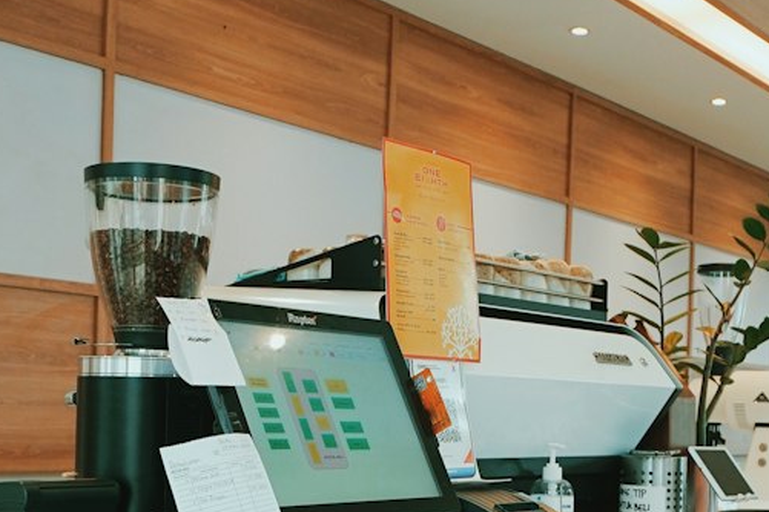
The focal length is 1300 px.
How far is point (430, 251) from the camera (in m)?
1.882
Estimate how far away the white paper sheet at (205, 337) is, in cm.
142.4
